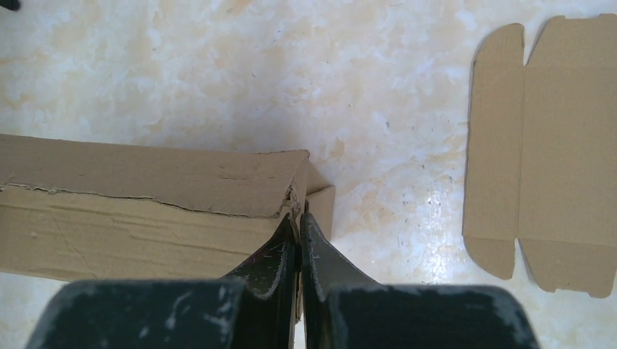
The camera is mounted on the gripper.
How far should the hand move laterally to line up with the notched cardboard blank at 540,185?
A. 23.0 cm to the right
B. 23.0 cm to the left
A.
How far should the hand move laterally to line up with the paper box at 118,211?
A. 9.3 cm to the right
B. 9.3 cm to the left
B.
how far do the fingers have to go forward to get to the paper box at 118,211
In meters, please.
0.009 m
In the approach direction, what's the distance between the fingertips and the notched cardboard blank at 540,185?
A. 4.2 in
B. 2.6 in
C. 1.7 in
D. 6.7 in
A.
